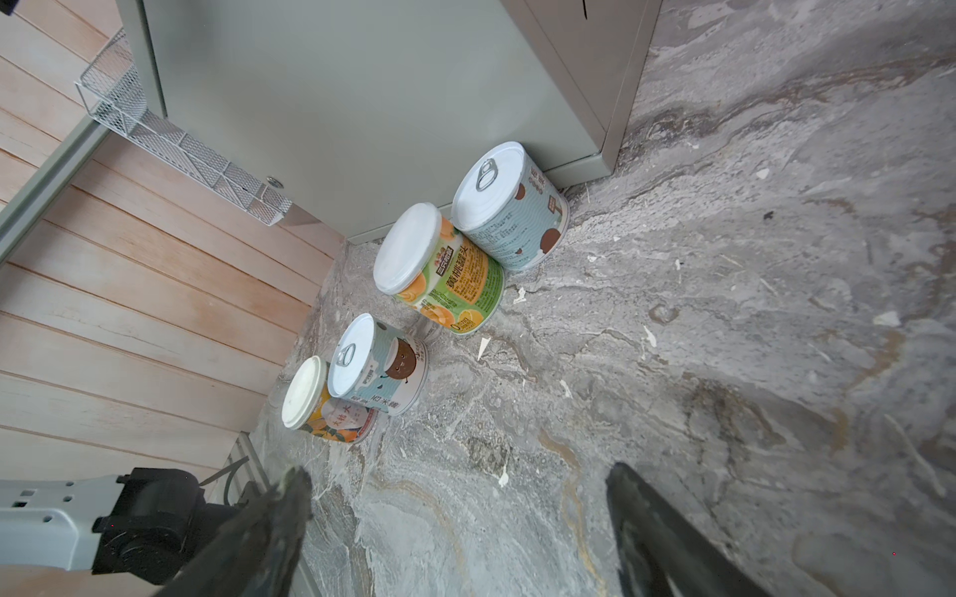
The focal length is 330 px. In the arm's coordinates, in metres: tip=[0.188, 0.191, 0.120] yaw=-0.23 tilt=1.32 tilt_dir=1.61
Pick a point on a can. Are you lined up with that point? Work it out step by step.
Can: pixel (509, 208)
Spot straight below the gripper: (626, 530)
Offset right in the picture: about 0.005 m (measured parallel to the ground, though from here the point appears left of the landing spot)
Offset up in the picture: about 0.171 m
Picture right, in the arm's axes = (cos(yaw), sin(yaw)) = (cos(-0.23), sin(-0.23)) = (0.974, -0.228)
Picture up, in the arm's axes = (-sin(yaw), cos(yaw)) = (0.228, 0.974)
Move = offset right * picture right + offset up * picture up = 0.005 * (0.974, -0.228) + 0.171 * (0.228, 0.974) = (0.044, 0.165) m
New position = tip + move = (0.188, 0.191) + (0.044, 0.165) = (0.232, 0.356) m
Length of the move = sqrt(0.044^2 + 0.165^2) = 0.171 m
Lined up (within 0.02 m)? 0.171 >= 0.02, so no
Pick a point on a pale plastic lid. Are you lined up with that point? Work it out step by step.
Pale plastic lid: pixel (410, 241)
Spot straight below the gripper: (626, 530)
Offset right in the picture: about -0.066 m
Offset up in the picture: about 0.173 m
Picture right, in the arm's axes = (cos(yaw), sin(yaw)) = (cos(-0.23), sin(-0.23)) = (0.974, -0.228)
Picture up, in the arm's axes = (-sin(yaw), cos(yaw)) = (0.228, 0.974)
Move = offset right * picture right + offset up * picture up = -0.066 * (0.974, -0.228) + 0.173 * (0.228, 0.974) = (-0.025, 0.184) m
New position = tip + move = (0.188, 0.191) + (-0.025, 0.184) = (0.163, 0.375) m
Length of the move = sqrt((-0.025)^2 + 0.184^2) = 0.186 m
Lined up (within 0.02 m)? 0.186 >= 0.02, so no
